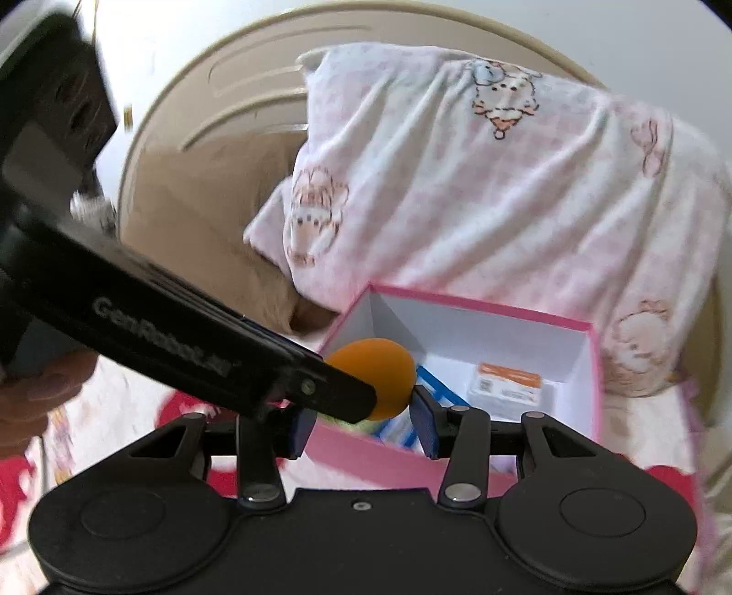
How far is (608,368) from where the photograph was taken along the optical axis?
1.143 feet

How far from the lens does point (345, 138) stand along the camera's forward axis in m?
0.39

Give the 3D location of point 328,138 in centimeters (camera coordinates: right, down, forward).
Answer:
(-4.3, -24.0, 40.4)

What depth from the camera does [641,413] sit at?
0.32m

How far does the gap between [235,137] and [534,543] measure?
0.69 meters

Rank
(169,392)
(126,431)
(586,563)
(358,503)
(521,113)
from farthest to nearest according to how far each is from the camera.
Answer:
(169,392)
(126,431)
(521,113)
(358,503)
(586,563)

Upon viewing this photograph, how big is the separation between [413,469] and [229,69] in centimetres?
76.5

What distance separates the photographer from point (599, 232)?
1.024 feet

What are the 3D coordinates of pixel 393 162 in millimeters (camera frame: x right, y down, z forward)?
(39, -188, 375)

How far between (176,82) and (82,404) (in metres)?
0.74

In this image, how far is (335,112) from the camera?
385mm

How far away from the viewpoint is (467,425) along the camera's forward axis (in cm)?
8.6

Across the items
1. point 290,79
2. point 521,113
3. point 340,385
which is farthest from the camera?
point 290,79

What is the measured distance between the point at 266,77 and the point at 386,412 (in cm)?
65.9

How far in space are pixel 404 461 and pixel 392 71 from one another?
43.1 centimetres

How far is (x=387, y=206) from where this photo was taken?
40.2 cm

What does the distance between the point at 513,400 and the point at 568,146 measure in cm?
29.8

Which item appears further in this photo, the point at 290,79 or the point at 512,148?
the point at 290,79

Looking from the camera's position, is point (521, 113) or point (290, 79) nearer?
point (521, 113)

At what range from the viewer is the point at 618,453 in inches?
11.37

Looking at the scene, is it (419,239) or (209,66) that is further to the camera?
(209,66)

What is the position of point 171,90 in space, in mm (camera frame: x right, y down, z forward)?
(-468, -567, 604)

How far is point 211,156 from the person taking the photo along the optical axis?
559 mm
